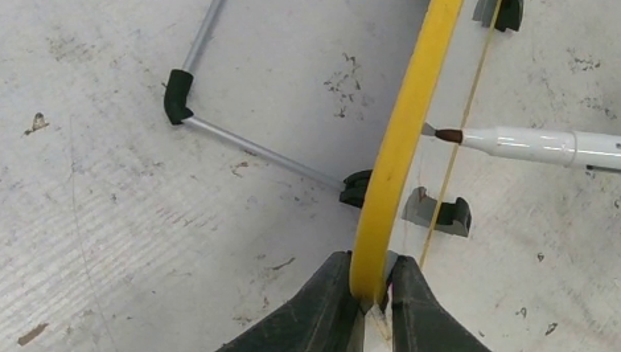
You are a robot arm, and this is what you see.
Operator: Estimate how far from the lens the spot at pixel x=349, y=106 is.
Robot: The depth is 32.2 centimeters.
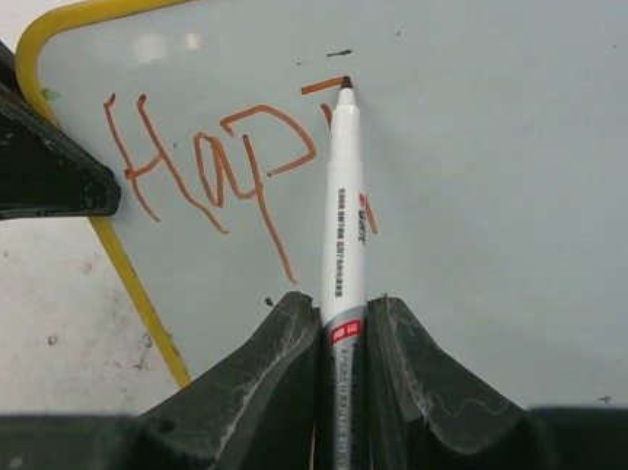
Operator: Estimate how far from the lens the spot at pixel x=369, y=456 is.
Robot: The depth is 11.1 centimeters.
